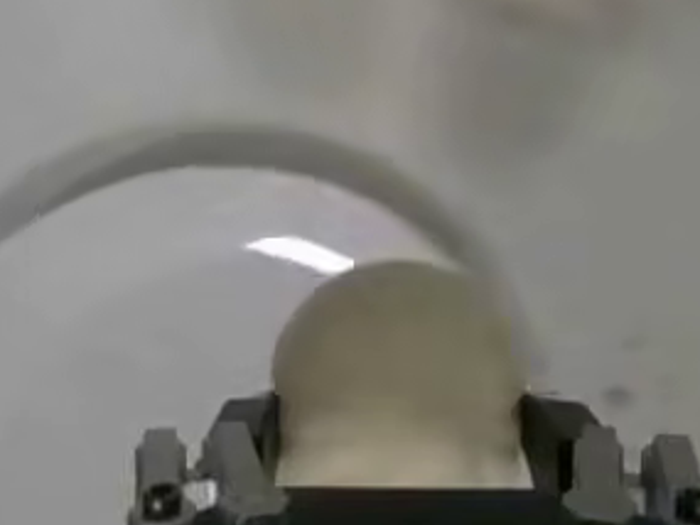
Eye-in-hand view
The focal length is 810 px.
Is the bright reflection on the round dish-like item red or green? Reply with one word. White
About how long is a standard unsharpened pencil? A standard unsharpened pencil is about 19 centimetres long.
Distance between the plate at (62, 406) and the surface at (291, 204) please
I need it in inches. 5.4 inches
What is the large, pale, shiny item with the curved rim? A plate or shallow dish
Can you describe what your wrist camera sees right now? A rounded beige object sits between the dark jaws of my gripper at the bottom of the view. Behind it is a pale, shiny, round dish-like item on a light grey or white surface. The top of the view is blurry, with some vague darker patches.
